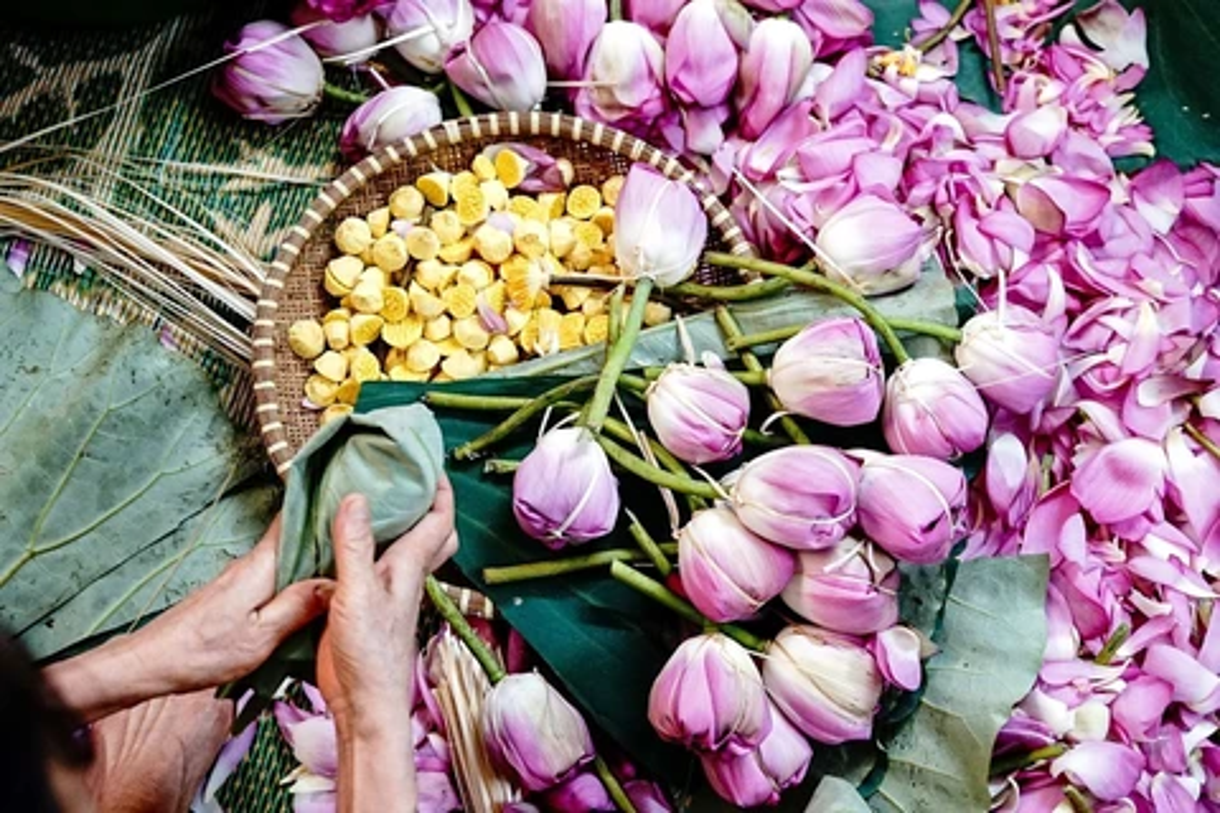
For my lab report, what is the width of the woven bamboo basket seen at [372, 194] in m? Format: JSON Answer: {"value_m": 0.29}
